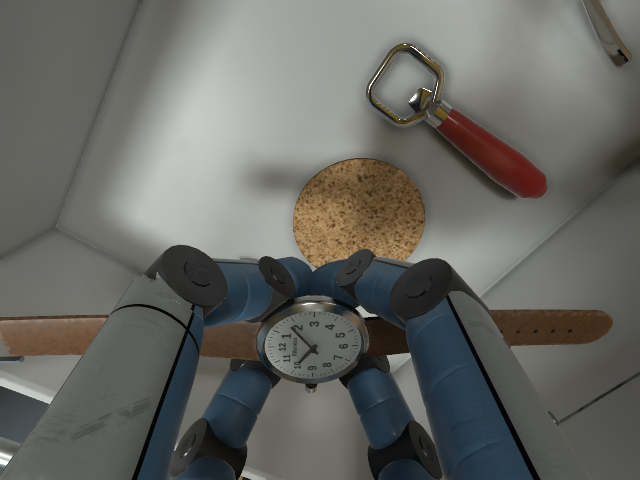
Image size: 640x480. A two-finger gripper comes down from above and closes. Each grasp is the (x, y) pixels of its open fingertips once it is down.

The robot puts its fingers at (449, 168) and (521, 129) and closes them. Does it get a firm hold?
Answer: Yes

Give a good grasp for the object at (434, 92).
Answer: [[439, 158], [483, 104]]

